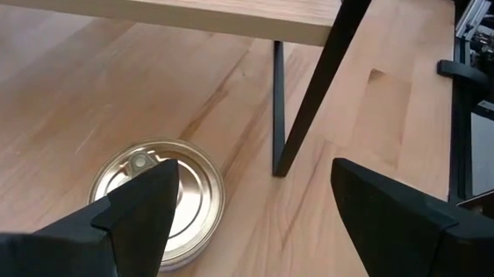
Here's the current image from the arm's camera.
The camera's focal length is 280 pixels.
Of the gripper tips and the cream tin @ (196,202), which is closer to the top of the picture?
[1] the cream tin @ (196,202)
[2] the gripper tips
2
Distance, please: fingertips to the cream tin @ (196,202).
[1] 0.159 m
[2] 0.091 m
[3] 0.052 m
2
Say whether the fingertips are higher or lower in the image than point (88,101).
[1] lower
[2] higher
1
